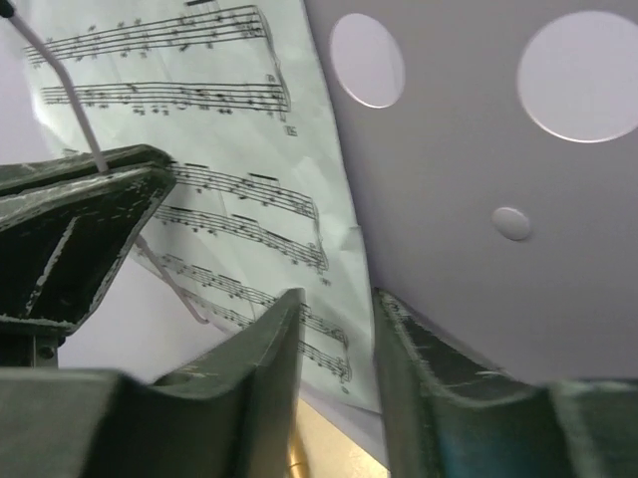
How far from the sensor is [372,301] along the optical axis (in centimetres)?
13.2

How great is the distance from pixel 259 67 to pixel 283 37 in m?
0.014

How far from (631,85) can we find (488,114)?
2.4 cm

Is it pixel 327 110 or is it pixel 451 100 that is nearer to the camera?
pixel 451 100

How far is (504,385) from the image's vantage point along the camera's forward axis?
0.064 metres

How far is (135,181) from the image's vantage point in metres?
0.167

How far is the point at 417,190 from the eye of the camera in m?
0.104

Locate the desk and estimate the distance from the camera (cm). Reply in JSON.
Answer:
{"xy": [506, 259], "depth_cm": 9.6}

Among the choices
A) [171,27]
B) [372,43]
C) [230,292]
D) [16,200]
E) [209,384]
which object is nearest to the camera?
[209,384]

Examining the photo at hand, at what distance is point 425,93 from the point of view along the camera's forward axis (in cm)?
9.0

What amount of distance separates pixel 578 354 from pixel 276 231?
9.8 cm

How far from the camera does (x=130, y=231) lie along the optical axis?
0.182 meters

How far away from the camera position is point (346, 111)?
0.107 m

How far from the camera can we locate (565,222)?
8.2cm

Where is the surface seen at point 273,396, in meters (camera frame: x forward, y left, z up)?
(0.083, 0.009, -0.030)

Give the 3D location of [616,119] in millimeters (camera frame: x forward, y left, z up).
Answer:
(68, -49, 19)

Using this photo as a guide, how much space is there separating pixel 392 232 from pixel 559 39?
0.202 feet

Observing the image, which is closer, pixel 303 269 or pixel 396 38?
pixel 396 38
